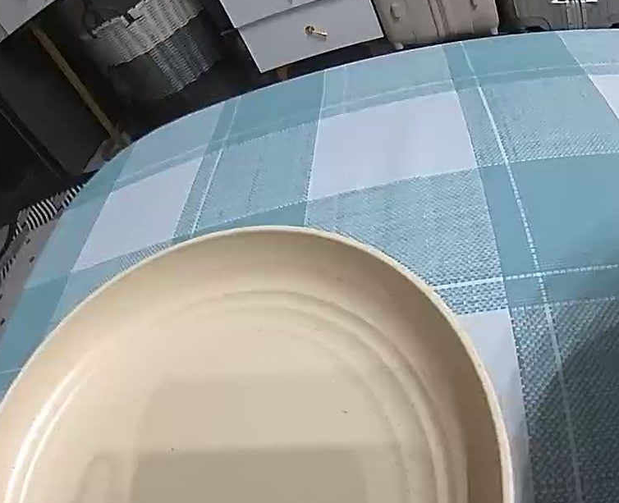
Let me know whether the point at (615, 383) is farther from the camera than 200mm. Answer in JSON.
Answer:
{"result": false}
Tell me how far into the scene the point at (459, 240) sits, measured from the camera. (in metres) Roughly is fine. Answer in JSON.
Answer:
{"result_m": 0.18}
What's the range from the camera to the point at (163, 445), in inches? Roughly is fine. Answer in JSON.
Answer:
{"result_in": 6}
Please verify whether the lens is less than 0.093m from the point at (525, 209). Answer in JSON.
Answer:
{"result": false}
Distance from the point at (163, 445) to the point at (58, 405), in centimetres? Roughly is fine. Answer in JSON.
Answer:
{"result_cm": 6}
